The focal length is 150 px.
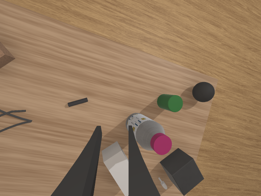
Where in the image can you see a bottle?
[149,134]

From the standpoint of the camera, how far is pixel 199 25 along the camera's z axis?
141.8cm

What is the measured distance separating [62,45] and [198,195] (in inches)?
74.47

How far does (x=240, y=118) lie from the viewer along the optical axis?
1.631 m

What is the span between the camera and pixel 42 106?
0.301 metres

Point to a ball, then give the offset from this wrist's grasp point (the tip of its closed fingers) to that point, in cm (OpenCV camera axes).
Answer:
[203,91], offset (18.0, -3.5, 24.4)

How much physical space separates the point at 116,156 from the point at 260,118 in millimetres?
2088

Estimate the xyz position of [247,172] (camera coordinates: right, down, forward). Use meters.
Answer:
(1.358, 0.863, 1.715)

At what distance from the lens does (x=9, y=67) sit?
0.923ft

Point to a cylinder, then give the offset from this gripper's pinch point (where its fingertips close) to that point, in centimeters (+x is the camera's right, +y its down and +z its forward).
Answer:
(169, 102), offset (9.4, -1.2, 21.3)

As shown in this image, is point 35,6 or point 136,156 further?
point 35,6

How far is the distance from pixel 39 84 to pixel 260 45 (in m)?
2.168

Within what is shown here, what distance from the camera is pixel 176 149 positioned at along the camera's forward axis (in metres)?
0.385

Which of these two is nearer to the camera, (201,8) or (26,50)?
(26,50)

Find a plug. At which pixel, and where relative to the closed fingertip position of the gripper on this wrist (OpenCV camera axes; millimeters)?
[163,184], offset (94, 196, 274)

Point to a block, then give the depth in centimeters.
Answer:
(117, 165), 29.5 centimeters

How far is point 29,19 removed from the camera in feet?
0.933

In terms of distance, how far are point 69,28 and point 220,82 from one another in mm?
1611

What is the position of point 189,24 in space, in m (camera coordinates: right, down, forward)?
(0.557, -0.686, 1.390)

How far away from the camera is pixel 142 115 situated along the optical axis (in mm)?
320

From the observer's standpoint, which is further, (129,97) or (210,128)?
(210,128)

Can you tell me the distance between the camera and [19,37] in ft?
0.926
